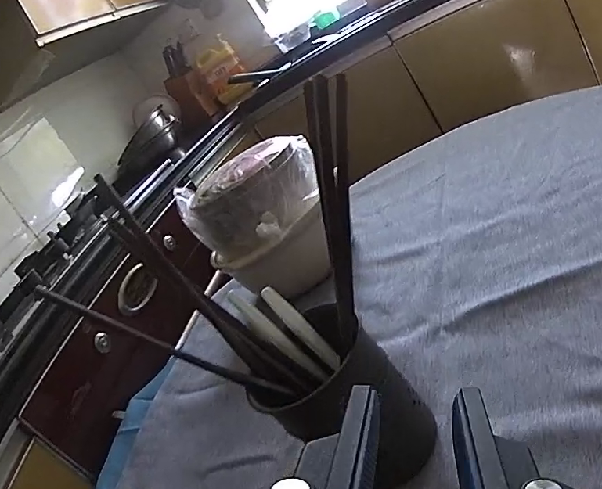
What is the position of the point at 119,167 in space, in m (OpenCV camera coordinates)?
(-0.625, -0.262, 1.543)

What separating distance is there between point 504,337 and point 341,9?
5.234 feet

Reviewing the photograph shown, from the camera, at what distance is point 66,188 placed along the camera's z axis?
137.0 centimetres

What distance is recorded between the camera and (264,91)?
3.953 feet

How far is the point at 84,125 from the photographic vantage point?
59.61 inches

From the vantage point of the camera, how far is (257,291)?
1.823 feet

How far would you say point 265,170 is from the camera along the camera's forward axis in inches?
19.69

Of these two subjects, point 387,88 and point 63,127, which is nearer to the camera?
point 387,88

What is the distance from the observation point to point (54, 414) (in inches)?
20.59

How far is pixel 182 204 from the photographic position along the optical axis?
1.880 feet

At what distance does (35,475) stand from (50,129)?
122.0 centimetres

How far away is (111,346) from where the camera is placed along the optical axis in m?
0.65

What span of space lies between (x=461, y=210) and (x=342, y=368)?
30.4 cm

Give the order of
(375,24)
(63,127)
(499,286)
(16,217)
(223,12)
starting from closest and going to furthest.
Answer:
(499,286) → (375,24) → (16,217) → (63,127) → (223,12)

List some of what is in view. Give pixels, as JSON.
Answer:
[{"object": "black cup", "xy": [387, 426]}]

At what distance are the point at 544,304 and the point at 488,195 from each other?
19.0cm

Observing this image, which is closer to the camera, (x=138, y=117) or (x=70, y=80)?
(x=70, y=80)

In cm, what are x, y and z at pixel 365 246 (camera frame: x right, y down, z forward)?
(7.4, 0.3, 55.0)
